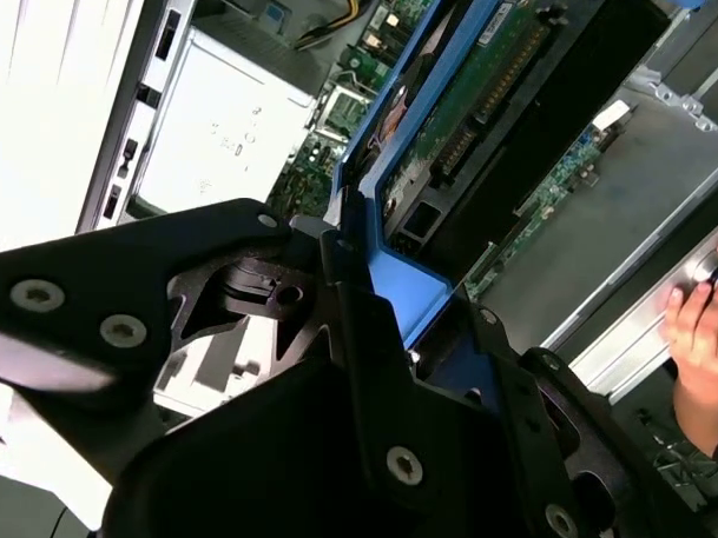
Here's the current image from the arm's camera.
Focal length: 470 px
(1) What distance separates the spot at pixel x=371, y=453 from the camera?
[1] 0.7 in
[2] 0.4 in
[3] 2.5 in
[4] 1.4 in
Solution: 3
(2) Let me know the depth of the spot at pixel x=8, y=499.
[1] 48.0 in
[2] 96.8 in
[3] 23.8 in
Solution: 1
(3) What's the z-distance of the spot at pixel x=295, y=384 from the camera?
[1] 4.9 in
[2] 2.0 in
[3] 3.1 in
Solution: 3
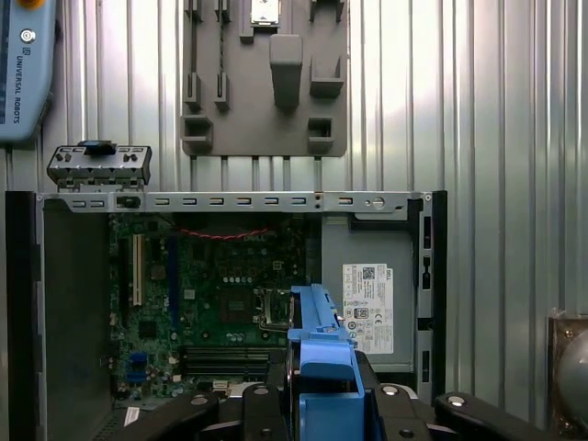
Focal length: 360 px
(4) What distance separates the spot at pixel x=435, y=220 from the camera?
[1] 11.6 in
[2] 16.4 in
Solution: 1
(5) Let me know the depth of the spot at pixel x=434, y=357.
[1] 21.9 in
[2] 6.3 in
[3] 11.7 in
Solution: 3
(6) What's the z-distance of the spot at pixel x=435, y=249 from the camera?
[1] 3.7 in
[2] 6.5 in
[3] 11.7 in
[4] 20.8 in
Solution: 3
